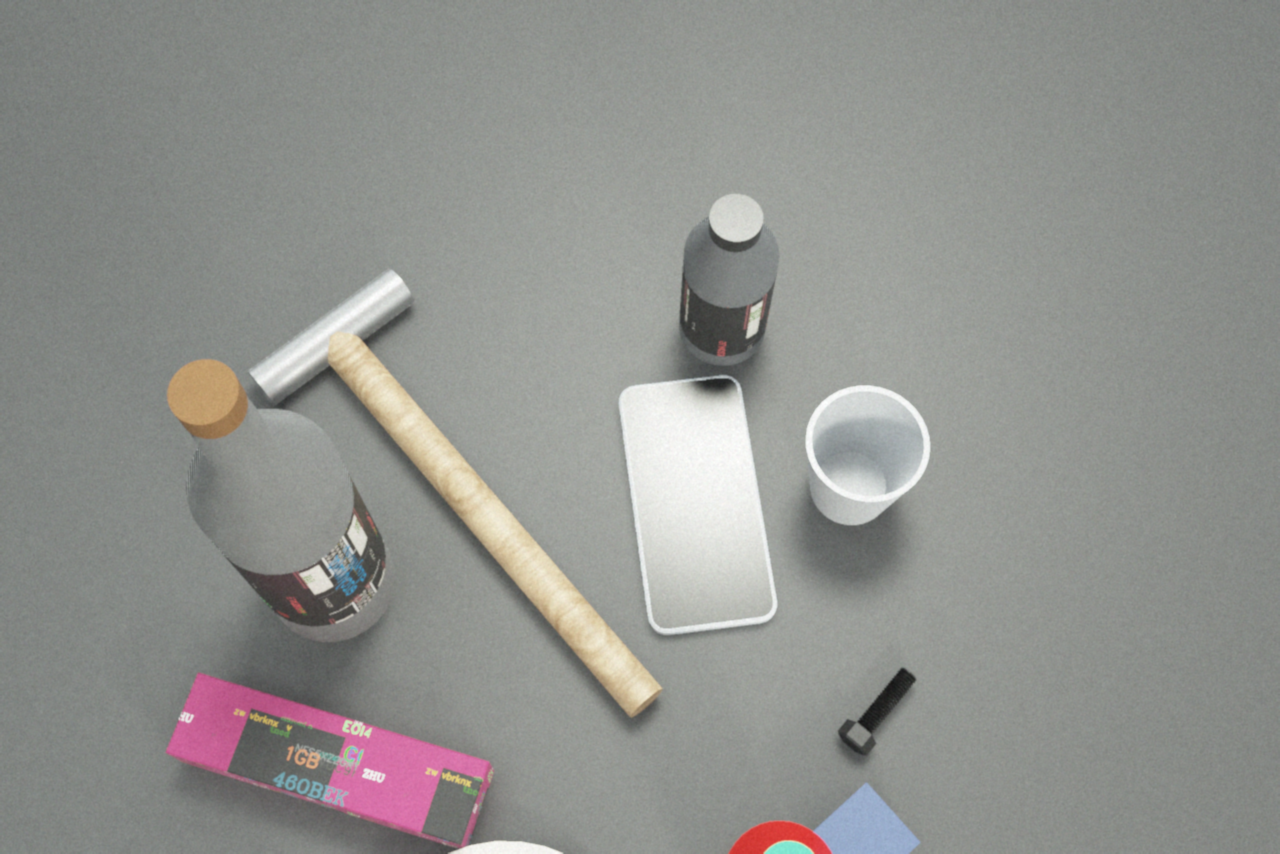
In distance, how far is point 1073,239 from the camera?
1.015 meters

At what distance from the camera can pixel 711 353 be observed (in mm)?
967

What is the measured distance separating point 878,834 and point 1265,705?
25.5 centimetres

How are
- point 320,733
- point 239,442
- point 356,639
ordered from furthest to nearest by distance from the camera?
1. point 356,639
2. point 320,733
3. point 239,442

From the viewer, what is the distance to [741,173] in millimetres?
1032

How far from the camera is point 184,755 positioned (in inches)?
33.74

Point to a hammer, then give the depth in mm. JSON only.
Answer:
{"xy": [451, 475], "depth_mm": 928}

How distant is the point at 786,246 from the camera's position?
3.322 ft

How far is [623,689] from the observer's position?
0.883 metres

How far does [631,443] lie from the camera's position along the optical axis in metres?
0.954

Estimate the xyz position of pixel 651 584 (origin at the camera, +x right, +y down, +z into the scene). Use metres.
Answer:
(0.007, 0.094, 0.922)

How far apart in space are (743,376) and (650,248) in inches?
4.27

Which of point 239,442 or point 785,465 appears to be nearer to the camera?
point 239,442

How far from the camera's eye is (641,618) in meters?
0.923

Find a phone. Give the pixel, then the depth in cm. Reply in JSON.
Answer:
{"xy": [696, 506], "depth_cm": 93.9}

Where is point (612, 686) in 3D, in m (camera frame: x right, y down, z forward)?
(-0.016, 0.150, 0.887)

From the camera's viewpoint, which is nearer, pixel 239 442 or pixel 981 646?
pixel 239 442

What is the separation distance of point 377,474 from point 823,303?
12.03 inches

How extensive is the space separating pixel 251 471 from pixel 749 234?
0.310 metres
